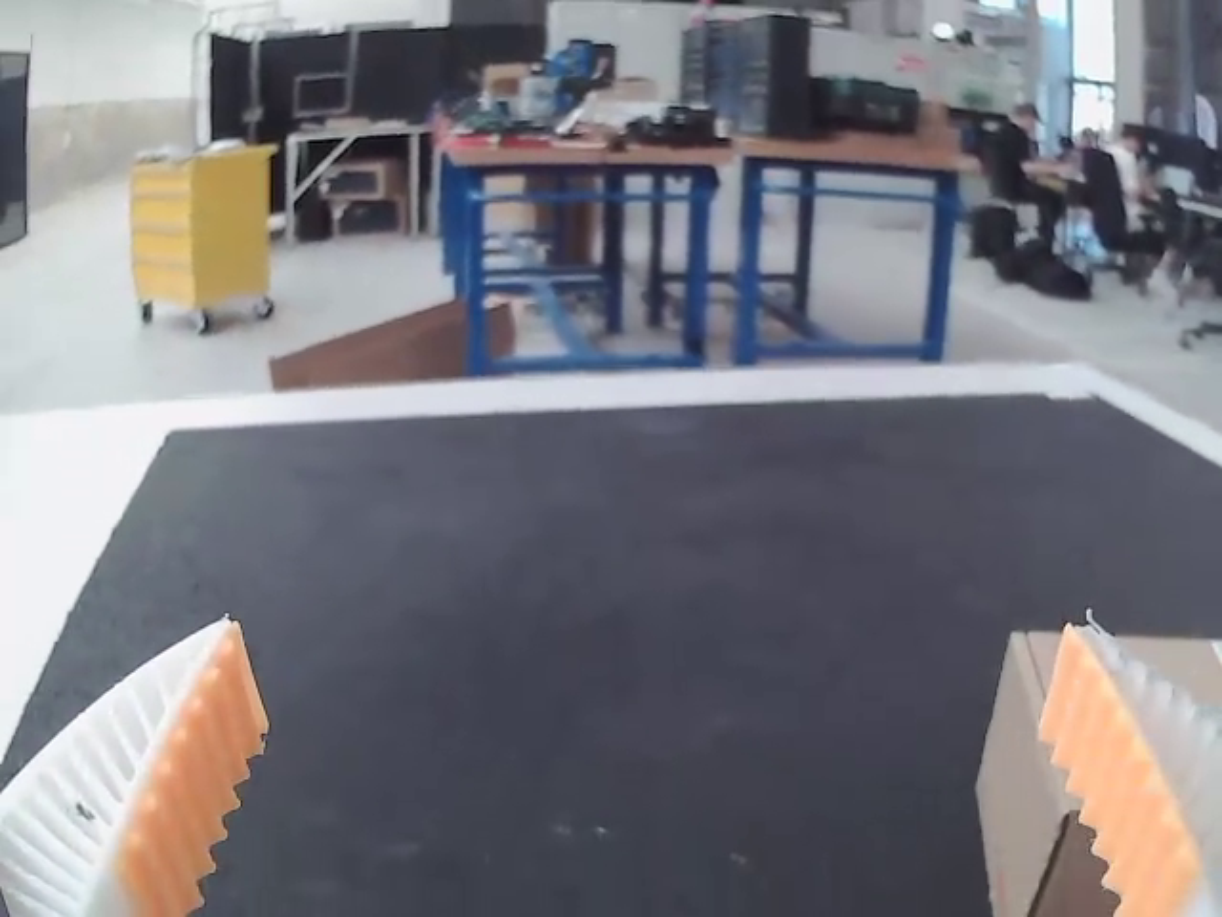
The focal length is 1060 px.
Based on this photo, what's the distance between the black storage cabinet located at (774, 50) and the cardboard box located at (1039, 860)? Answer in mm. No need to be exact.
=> They're about 3153 millimeters apart.
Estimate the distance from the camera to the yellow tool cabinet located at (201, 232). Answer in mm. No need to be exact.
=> Estimated at 4784 millimeters.
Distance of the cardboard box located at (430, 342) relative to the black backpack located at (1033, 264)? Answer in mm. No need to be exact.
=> Just about 4958 millimeters.
